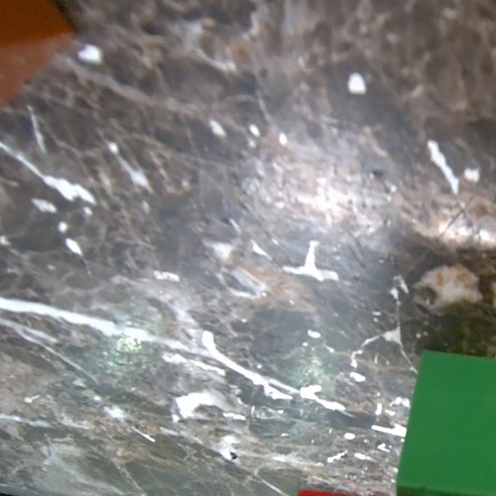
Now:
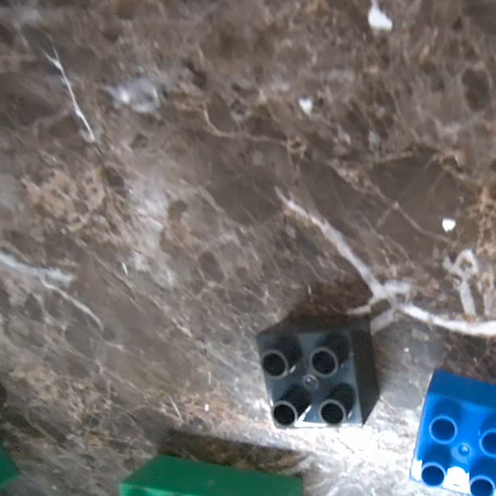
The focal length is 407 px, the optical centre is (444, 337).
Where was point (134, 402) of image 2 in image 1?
out of view
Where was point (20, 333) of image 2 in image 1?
out of view
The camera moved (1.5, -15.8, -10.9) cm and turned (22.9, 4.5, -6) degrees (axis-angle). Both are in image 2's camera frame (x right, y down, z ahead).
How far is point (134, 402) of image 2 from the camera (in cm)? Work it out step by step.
Same point in image 1: out of view, so can't triangulate
Depth ≈ 16.5 cm
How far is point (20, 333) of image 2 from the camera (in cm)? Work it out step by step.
Same point in image 1: out of view, so can't triangulate
Depth ≈ 16.1 cm
